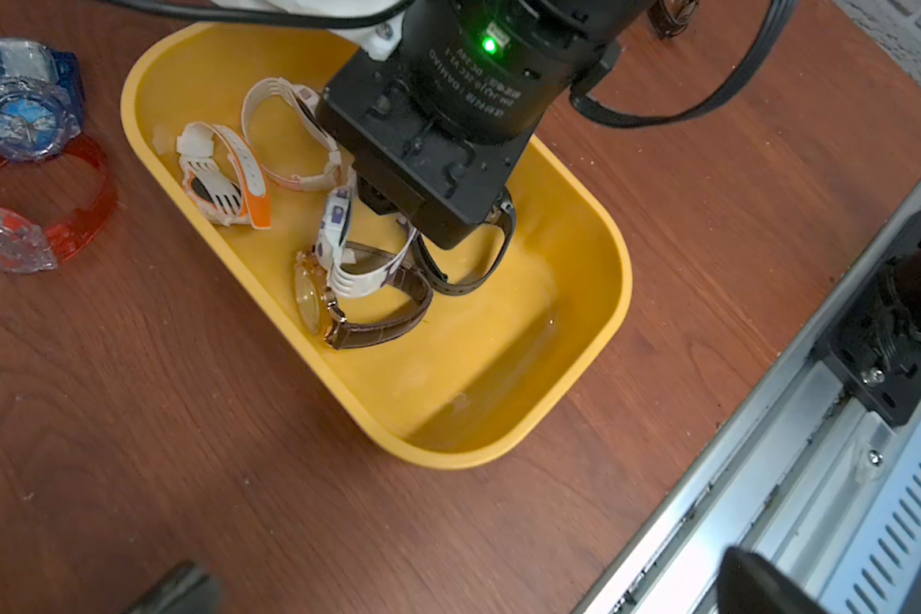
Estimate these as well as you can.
If the blue watch slid straight toward the gripper, which way would it move across this image, right or left? right
If the next step is backing off from the blue watch, which way, left or right in the camera image, should the gripper head? right
